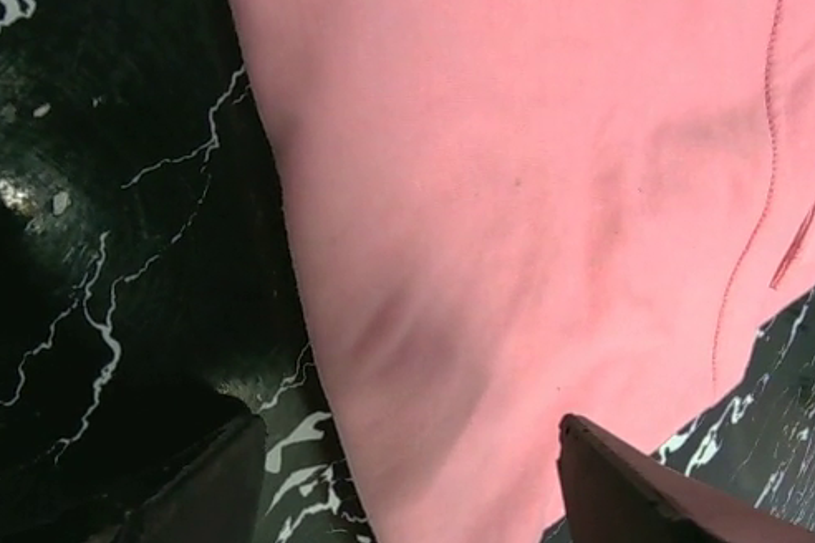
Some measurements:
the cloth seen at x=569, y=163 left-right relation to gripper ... right
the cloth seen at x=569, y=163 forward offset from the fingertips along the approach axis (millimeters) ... 75
